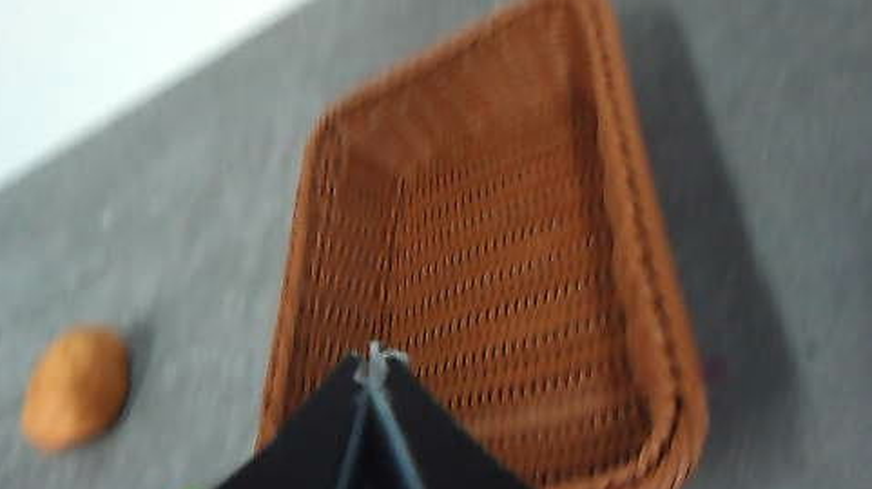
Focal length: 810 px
Am I to the right of the basket at (x=479, y=230), meaning I should slide left? Return JSON. Answer: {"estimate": false}
Estimate depth: the basket at (x=479, y=230). Answer in centimetres. Return JSON. Answer: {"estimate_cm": 42.8}
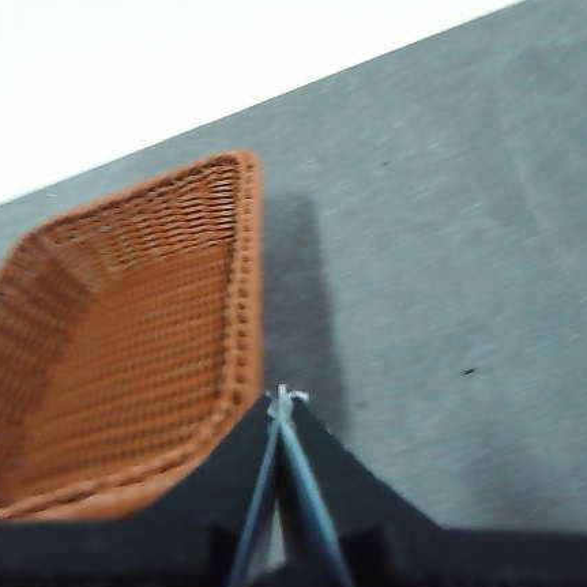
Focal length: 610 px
Am I to the right of the basket at (x=104, y=362), meaning I should slide left? Return JSON. Answer: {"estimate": true}
Estimate depth: the basket at (x=104, y=362). Answer in centimetres. Return JSON. Answer: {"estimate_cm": 37.9}
